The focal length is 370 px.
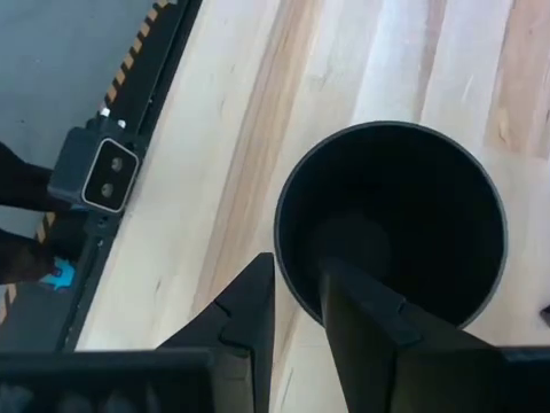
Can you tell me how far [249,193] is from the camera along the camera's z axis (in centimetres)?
26.7

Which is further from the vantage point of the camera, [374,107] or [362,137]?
[374,107]

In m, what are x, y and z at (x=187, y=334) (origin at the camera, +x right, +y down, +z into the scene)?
(-0.014, 0.021, 0.061)

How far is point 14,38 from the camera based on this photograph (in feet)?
4.386

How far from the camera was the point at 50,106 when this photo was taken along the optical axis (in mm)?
1256

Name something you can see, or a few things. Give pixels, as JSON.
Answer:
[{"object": "black cup", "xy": [392, 224]}]

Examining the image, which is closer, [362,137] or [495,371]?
[495,371]

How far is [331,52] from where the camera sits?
0.283 metres

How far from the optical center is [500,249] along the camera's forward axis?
0.125 m

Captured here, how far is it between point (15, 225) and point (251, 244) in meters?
1.134

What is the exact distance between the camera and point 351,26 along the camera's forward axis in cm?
28.5

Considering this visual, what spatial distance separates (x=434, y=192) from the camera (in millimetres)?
157

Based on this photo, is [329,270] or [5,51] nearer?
[329,270]

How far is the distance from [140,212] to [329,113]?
0.156m

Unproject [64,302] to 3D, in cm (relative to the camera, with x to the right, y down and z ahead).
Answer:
(-15.0, 6.8, 26.3)

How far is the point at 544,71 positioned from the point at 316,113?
0.163 meters

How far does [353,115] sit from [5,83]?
149.4cm

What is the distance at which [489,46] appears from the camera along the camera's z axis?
27.2cm
